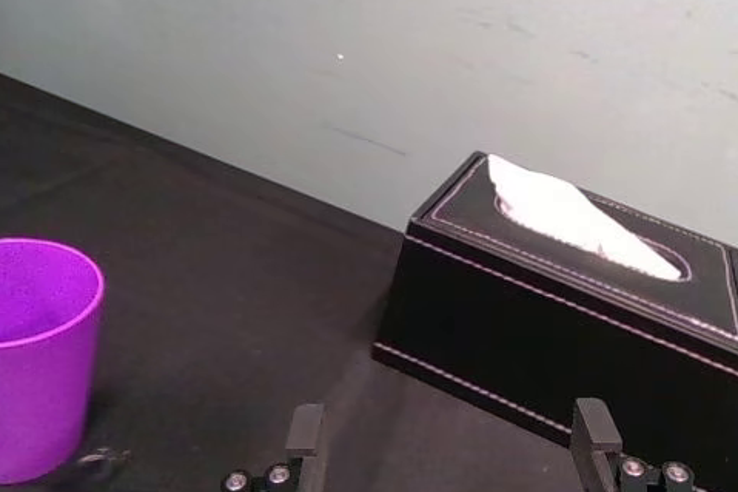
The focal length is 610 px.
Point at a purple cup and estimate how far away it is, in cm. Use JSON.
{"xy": [2, 358], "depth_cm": 19.9}
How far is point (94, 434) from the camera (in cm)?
26.7
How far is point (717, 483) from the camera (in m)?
0.30
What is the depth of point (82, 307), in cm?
24.8
